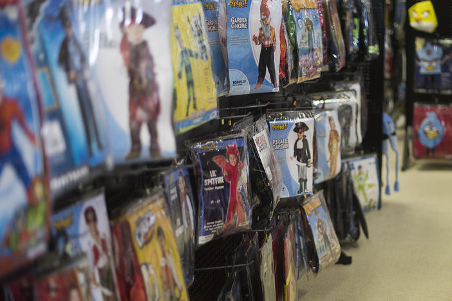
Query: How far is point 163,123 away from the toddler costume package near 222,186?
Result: approx. 694 mm
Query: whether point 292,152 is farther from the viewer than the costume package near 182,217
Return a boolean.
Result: true
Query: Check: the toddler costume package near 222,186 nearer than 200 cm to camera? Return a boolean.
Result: false
